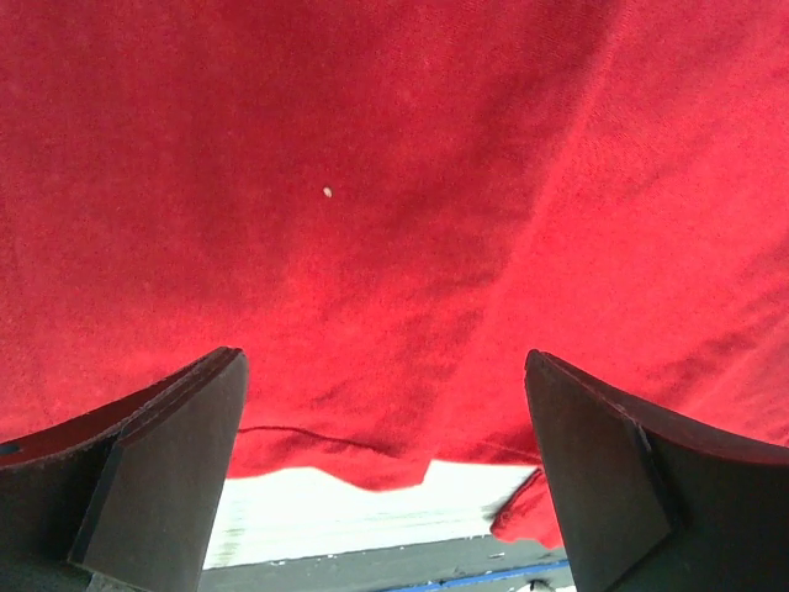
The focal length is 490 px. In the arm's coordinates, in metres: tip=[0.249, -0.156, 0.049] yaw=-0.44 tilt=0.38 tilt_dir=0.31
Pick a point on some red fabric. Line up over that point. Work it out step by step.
Red fabric: pixel (555, 175)
Going straight down, the gripper lands at: (358, 295)
Offset right in the image ≈ 0.070 m
Offset up in the image ≈ 0.040 m
Image right, in the arm's axes = (cos(yaw), sin(yaw)) = (cos(-0.44), sin(-0.44)) = (0.905, -0.426)
Image up, in the arm's axes = (-sin(yaw), cos(yaw)) = (0.426, 0.905)
Move = offset right × image right + offset up × image up = 0.070 × (0.905, -0.426) + 0.040 × (0.426, 0.905) = (0.080, 0.006) m
Goal = tip + move = (0.249, -0.156) + (0.080, 0.006) = (0.329, -0.150) m
Distance to move = √(0.080² + 0.006²) = 0.080 m
Already lined up (within 0.02 m)? 0.080 ≥ 0.02, so no
